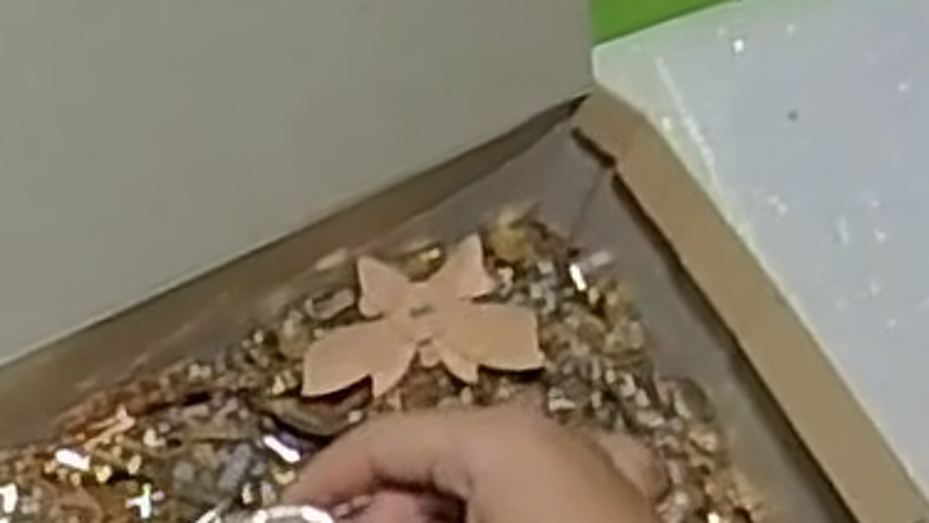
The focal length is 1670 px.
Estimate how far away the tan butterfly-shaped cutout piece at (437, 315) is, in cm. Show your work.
Edges: (301, 368), (537, 322)
True size ≈ 8.6 cm
Size in the image = √((537 - 301)² + (368 - 322)²) = 240 px
Distance from the camera = focal length × true size / size in the image = 1670 × 8.6 / 240 = 59.8 cm
